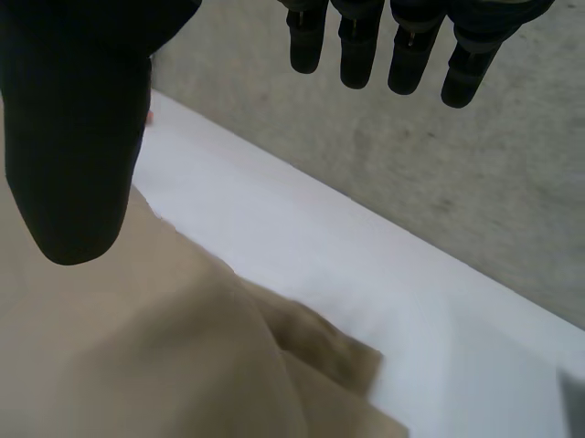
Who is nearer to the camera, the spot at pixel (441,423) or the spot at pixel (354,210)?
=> spot at pixel (441,423)
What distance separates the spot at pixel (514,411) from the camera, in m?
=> 0.310
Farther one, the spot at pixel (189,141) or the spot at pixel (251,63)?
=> spot at pixel (251,63)
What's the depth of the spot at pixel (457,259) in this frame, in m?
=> 0.613
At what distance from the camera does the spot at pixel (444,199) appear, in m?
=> 0.612
